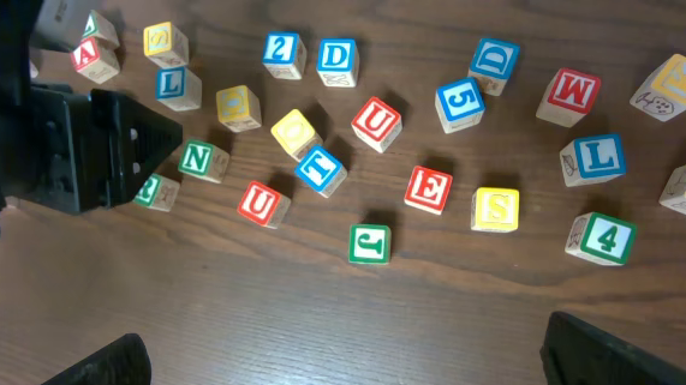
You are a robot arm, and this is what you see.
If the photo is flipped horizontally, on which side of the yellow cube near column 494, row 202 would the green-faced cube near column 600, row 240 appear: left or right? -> left
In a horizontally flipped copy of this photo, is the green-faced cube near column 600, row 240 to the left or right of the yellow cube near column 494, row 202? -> left
